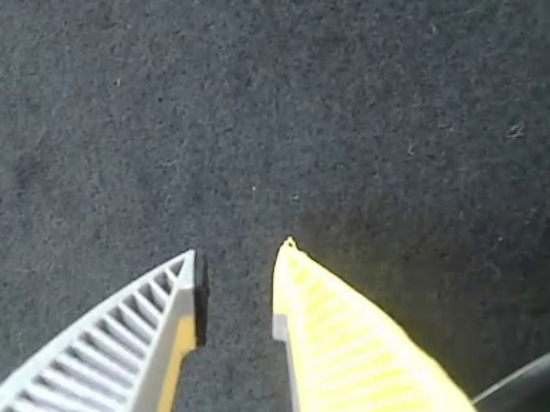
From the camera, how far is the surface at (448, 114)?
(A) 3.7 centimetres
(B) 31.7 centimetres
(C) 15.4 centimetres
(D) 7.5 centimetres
C
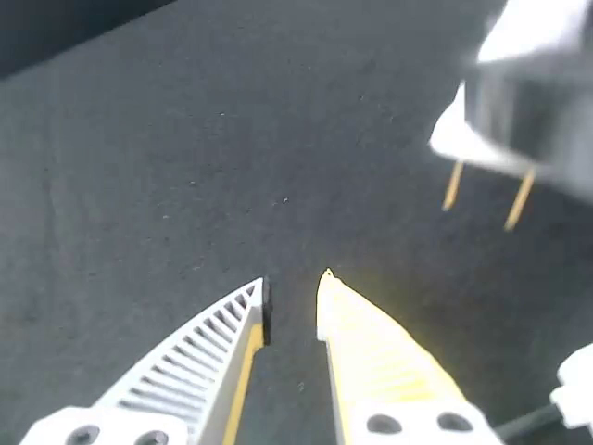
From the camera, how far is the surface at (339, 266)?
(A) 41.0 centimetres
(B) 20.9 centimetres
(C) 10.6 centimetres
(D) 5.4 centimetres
B
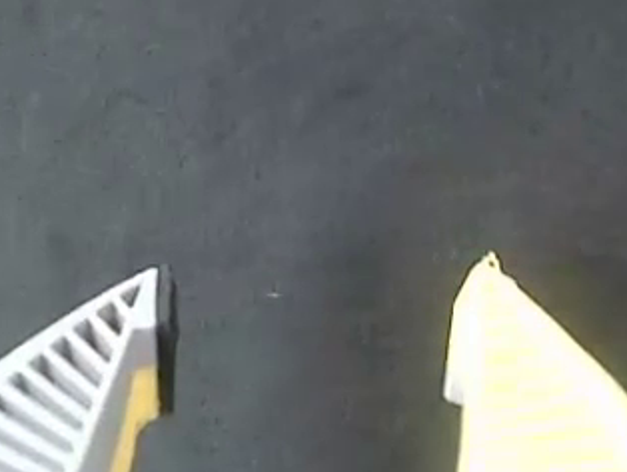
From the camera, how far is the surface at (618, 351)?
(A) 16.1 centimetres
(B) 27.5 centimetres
A
